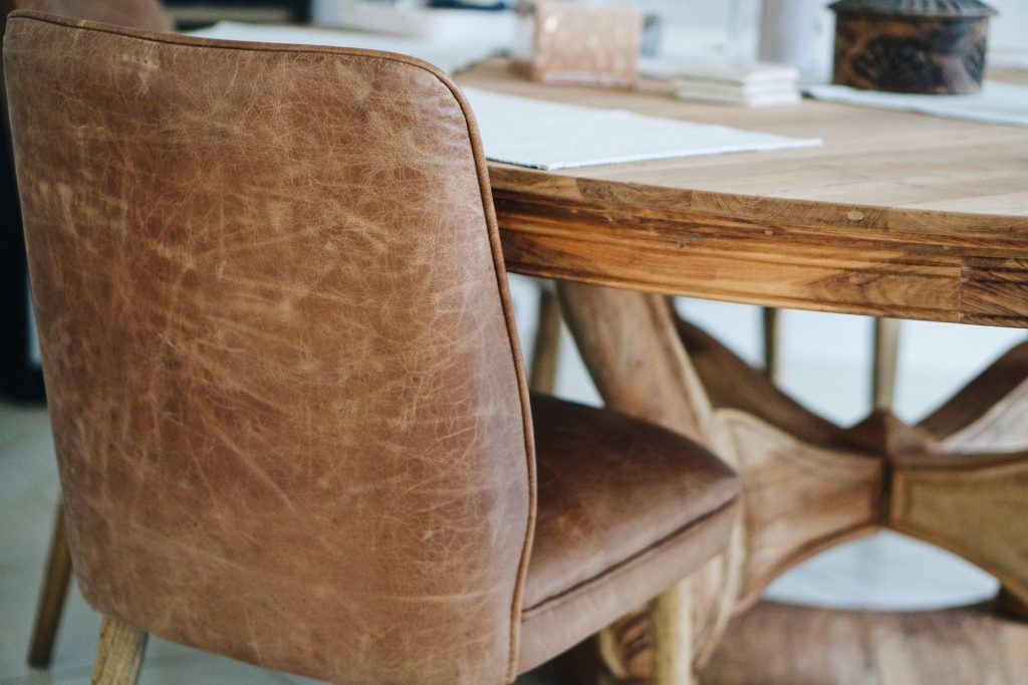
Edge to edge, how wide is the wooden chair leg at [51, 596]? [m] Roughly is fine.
Just about 0.04 m.
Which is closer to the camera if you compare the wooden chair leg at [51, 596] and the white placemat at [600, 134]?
Closer: the white placemat
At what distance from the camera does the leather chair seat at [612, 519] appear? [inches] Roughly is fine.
Looks like 70 in.
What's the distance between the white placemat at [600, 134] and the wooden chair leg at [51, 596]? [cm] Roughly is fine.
Roughly 103 cm.
